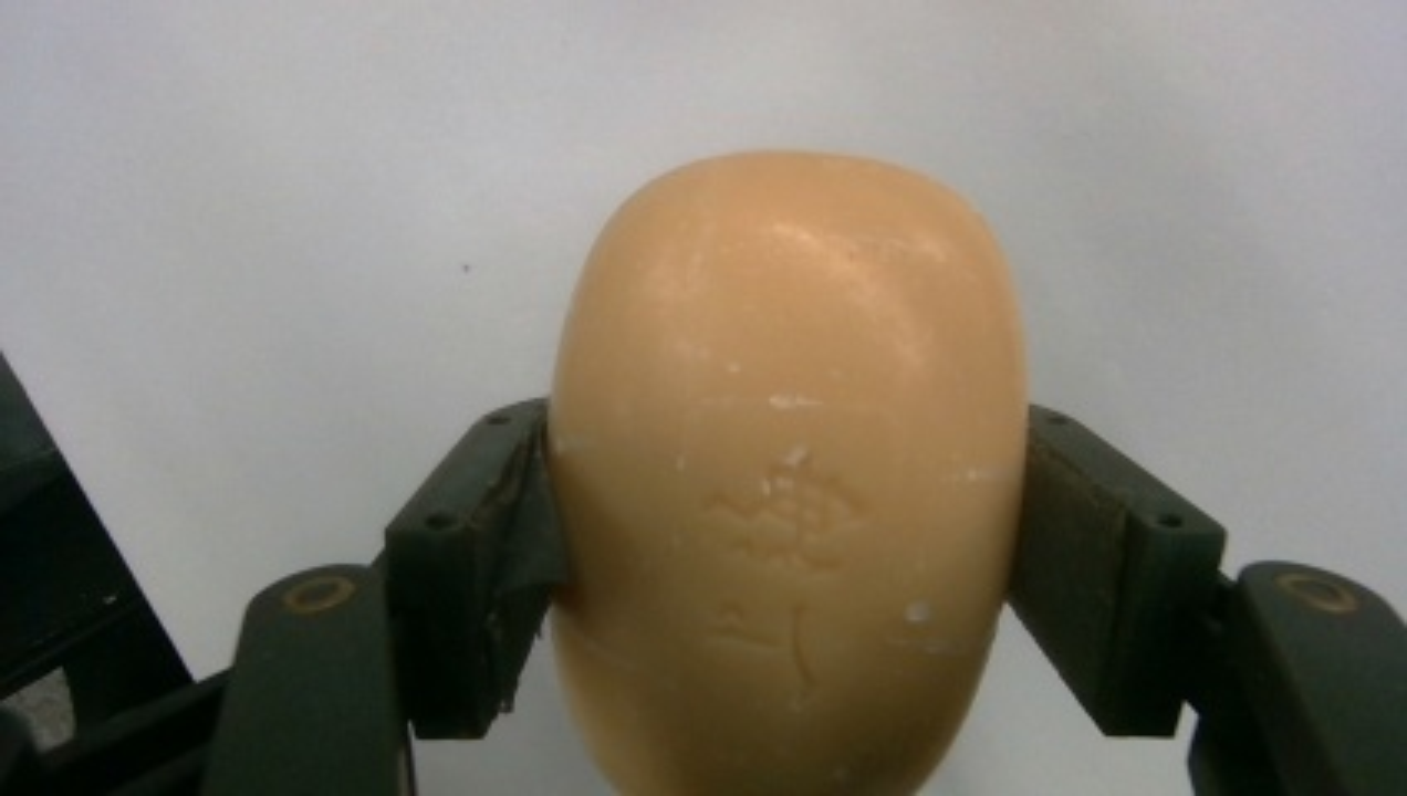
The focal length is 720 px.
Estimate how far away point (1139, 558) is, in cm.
6.9
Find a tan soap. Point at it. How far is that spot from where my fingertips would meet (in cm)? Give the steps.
Where the fingertips would meet: pixel (759, 439), depth ≈ 11.2 cm
Tan soap: pixel (788, 409), depth ≈ 7.5 cm
Forward = object depth − fingertip depth = 7.5 − 11.2 = -3.7 cm
Right of the fingertips ≈ 0.0 cm
Down from the fingertips ≈ -0.5 cm
Distance = √(forward² + right² + down²) = √((-3.7)² + 0.0² + (-0.5)²) = 3.7 cm
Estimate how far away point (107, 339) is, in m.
0.145
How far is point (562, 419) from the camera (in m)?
0.086
